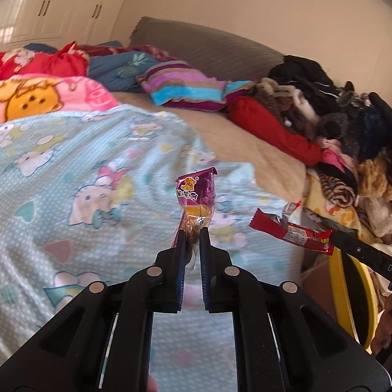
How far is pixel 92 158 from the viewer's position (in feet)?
0.836

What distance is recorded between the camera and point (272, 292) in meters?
0.064

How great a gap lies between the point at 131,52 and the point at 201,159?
2.204 feet

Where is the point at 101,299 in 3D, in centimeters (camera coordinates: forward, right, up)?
(5.4, -3.4, -3.8)

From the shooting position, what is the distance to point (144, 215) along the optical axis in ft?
0.736

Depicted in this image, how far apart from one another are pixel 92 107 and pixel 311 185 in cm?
94.7

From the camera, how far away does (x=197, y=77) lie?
650 mm

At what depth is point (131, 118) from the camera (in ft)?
1.327

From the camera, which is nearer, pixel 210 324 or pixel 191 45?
pixel 210 324

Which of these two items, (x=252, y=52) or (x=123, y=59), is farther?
(x=252, y=52)

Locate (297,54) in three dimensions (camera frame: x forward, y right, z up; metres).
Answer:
(1.090, 0.904, 1.235)

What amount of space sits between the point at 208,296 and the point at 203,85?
2.541 ft

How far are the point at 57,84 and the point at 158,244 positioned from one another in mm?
426

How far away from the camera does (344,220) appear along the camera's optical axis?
28.23 inches

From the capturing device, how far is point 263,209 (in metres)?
0.320

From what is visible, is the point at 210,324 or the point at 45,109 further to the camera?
the point at 45,109

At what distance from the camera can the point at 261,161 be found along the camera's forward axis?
0.543 m

